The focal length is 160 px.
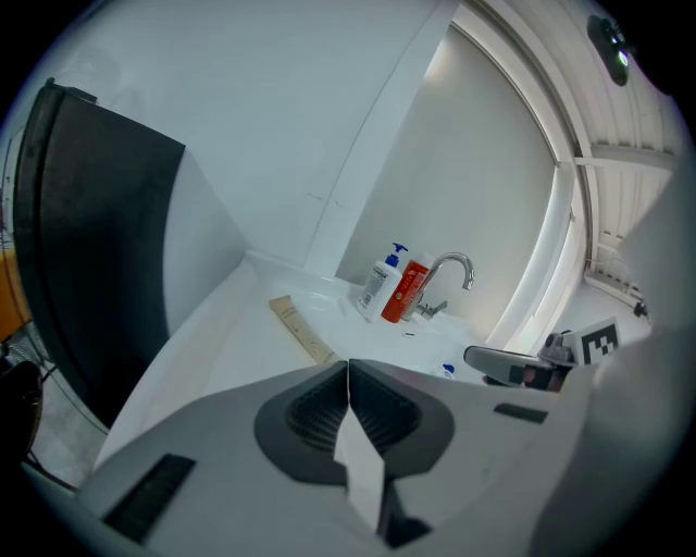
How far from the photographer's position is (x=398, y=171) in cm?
54.1

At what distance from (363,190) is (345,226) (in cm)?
10.9

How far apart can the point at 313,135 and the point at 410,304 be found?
1.709ft

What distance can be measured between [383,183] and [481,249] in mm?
692

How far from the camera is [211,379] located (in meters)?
0.136

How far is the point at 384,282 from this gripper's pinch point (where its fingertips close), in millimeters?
286

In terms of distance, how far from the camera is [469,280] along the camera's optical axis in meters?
0.353

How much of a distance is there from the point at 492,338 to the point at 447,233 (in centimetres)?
127.7

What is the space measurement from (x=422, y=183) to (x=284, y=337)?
708 mm

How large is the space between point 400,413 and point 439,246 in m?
0.782

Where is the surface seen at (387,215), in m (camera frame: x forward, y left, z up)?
(0.594, -0.152, 0.241)

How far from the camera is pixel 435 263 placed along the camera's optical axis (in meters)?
0.456

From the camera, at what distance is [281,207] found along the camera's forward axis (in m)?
0.379

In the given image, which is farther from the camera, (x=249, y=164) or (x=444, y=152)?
(x=444, y=152)

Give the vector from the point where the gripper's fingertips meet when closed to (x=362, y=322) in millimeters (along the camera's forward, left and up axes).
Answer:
(301, -30, -58)

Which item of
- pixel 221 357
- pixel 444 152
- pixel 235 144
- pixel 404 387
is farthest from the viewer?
pixel 444 152

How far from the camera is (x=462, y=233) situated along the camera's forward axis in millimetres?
703

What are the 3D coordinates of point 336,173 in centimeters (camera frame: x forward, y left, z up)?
(37.6, 2.9, 27.0)

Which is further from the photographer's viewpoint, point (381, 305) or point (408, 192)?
point (408, 192)

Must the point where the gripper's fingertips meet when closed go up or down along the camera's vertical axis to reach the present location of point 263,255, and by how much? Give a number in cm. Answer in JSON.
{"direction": "up", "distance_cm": 11.7}

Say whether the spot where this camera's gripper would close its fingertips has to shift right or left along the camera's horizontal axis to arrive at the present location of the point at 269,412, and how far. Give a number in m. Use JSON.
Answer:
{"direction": "left", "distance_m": 0.037}

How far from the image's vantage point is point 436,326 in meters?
0.570

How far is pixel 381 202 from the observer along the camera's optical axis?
1.876 ft

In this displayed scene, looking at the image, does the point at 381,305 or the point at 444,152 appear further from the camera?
the point at 444,152

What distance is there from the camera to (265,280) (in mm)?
395

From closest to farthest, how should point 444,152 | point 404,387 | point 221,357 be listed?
1. point 404,387
2. point 221,357
3. point 444,152

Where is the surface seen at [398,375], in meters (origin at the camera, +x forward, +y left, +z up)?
(0.080, -0.028, -0.053)
